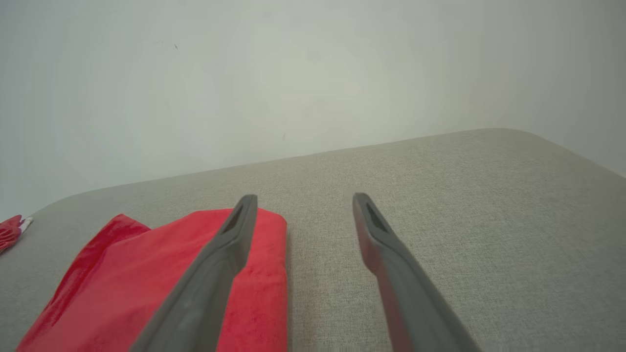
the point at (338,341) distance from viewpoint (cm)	16.4
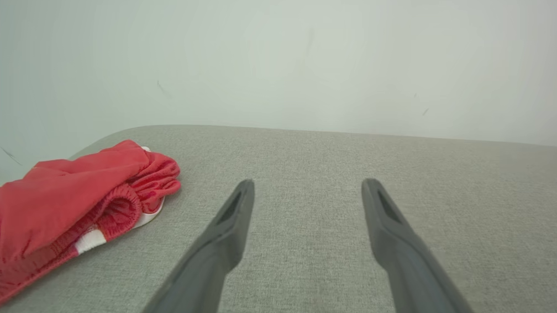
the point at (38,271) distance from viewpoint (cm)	20.0
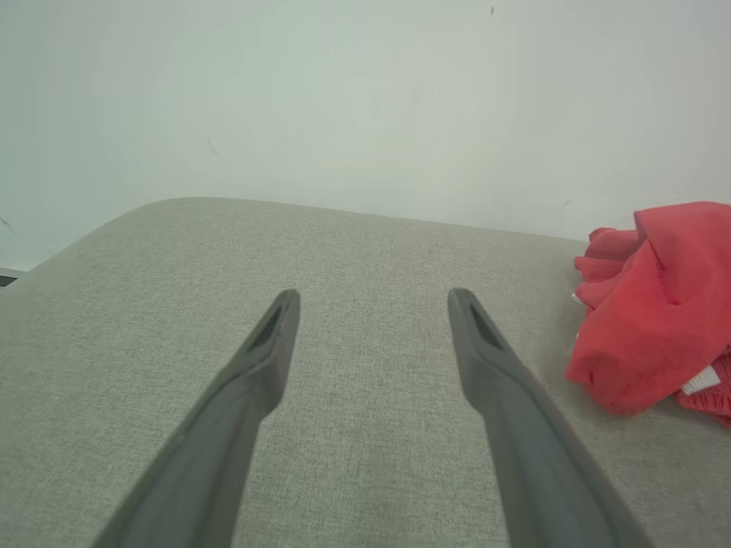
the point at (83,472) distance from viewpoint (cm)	17.6
